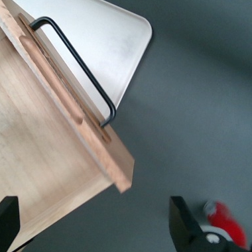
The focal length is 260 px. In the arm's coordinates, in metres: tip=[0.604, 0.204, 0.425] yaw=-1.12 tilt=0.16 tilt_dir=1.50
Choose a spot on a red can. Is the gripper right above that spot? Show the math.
Red can: at (227, 220)
Where the gripper would land: (130, 126)
Offset right in the image ~ 0.185 m
Offset up in the image ~ -0.168 m
Image right, in the arm's axes = (cos(yaw), sin(yaw)) = (cos(-1.12), sin(-1.12)) = (0.436, -0.900)
Image up, in the arm's axes = (-sin(yaw), cos(yaw)) = (0.900, 0.436)
Move = offset right * image right + offset up * image up = 0.185 * (0.436, -0.900) + (-0.168) * (0.900, 0.436) = (-0.071, -0.240) m
Goal = tip + move = (0.604, 0.204) + (-0.071, -0.240) = (0.533, -0.036) m
Distance to move = sqrt((-0.071)**2 + (-0.240)**2) = 0.250 m
Lined up (within 0.02 m)? 0.250 >= 0.02, so no
